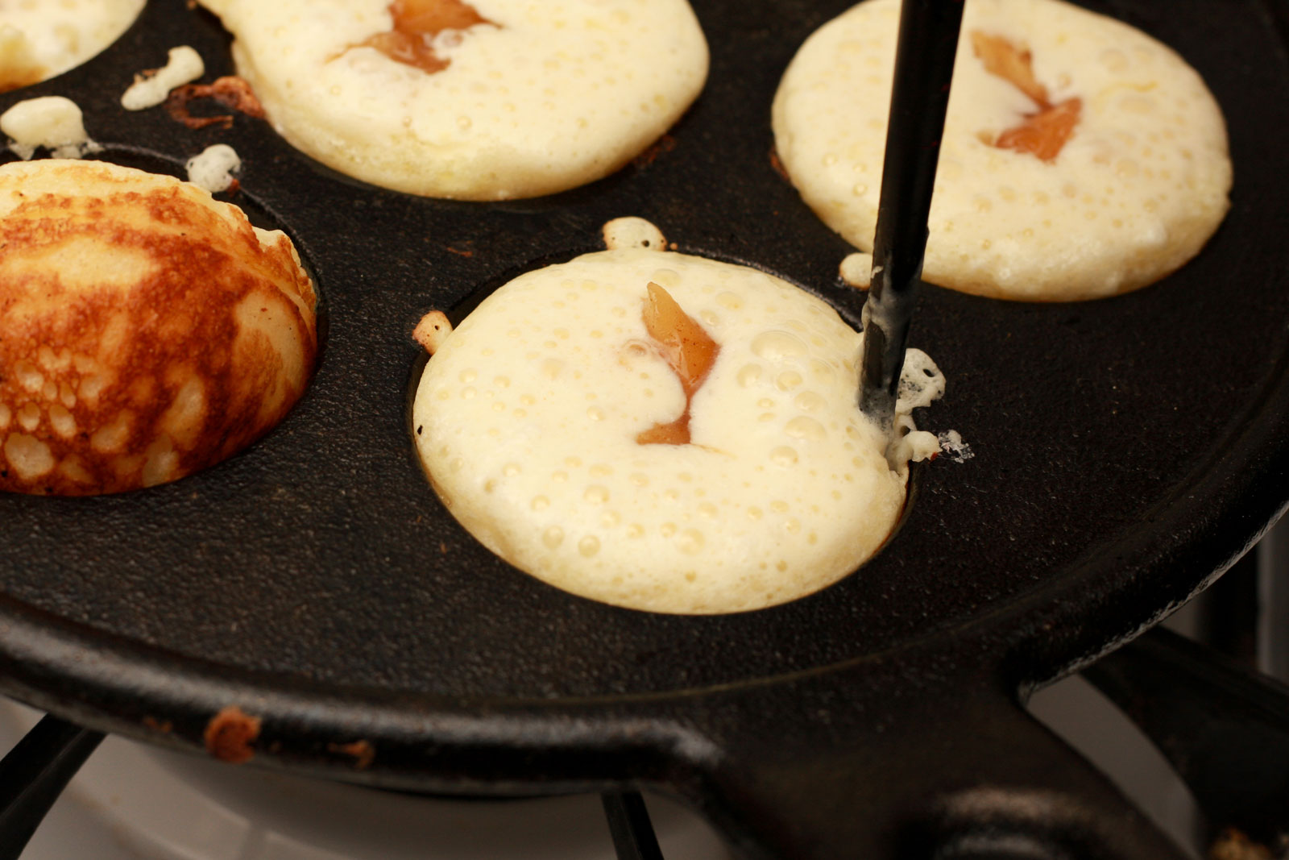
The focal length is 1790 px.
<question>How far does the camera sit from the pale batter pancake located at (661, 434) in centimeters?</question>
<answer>About 20.7cm</answer>
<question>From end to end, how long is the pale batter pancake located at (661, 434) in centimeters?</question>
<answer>About 5.7cm</answer>
